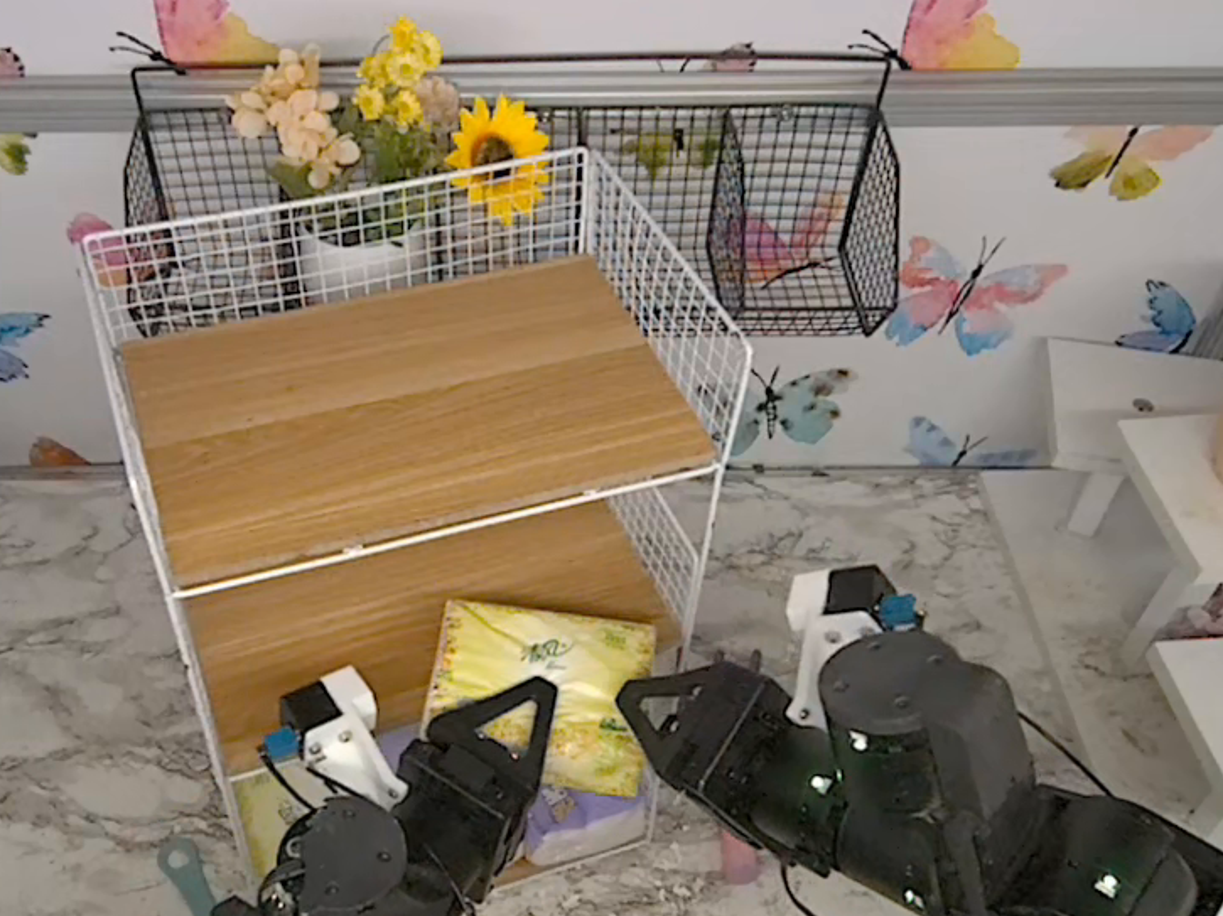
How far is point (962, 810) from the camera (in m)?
0.499
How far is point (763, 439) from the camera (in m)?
1.252
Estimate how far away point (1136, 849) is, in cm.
49.6
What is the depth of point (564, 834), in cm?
93.3
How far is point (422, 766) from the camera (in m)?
0.637
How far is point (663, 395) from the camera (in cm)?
71.1
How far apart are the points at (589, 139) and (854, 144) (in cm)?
20.0
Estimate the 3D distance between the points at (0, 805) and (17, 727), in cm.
7.5
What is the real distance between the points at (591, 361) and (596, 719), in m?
0.202
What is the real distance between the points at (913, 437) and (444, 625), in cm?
69.1
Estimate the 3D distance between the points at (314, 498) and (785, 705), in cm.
25.5
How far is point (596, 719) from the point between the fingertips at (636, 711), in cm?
2.3
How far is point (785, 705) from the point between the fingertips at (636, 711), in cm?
10.6
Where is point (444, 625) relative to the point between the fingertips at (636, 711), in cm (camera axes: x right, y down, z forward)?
-10.7, -4.6, 3.8
